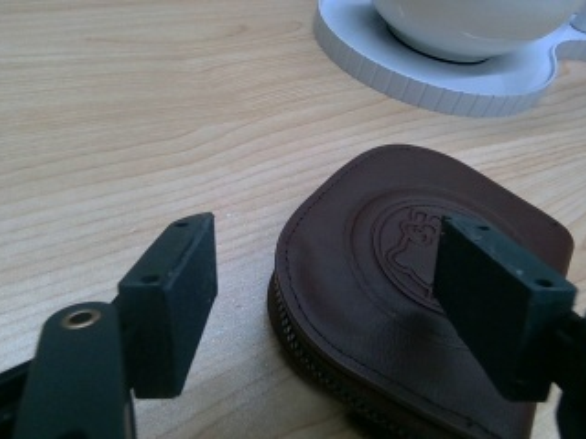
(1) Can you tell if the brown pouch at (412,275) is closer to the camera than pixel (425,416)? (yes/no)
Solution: No.
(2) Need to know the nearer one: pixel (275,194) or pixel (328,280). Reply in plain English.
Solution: Pixel (328,280) is closest.
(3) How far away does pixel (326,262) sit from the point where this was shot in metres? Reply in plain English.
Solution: It's roughly 0.120 m from the lens.
